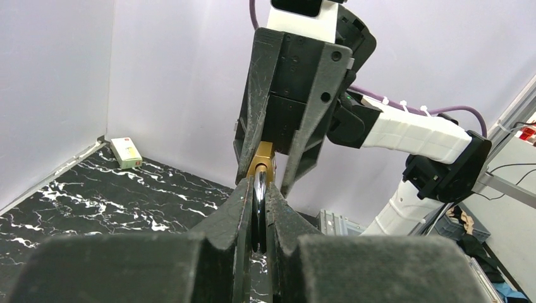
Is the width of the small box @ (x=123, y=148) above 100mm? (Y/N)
N
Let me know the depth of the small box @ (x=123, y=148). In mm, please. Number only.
803
